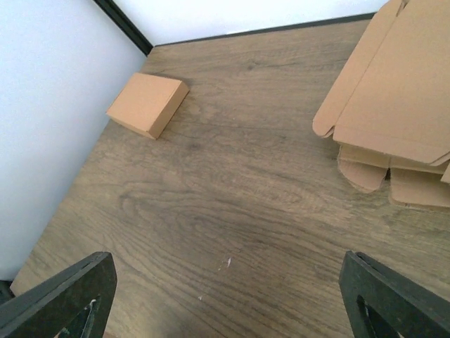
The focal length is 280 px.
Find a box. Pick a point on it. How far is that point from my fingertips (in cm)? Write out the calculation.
Where the fingertips would meet: at (228, 268), depth ≈ 9.5 cm
Box: at (145, 105), depth ≈ 61.0 cm
Ahead = object depth - fingertip depth = 61.0 - 9.5 = 51.5 cm
Right of the fingertips ≈ -17.5 cm
Down from the fingertips ≈ -17.6 cm
Distance = √(ahead² + right² + down²) = √(51.5² + (-17.5)² + (-17.6)²) = 57.2 cm
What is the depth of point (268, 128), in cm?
45.2
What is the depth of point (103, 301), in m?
0.09
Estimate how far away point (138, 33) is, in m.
0.80
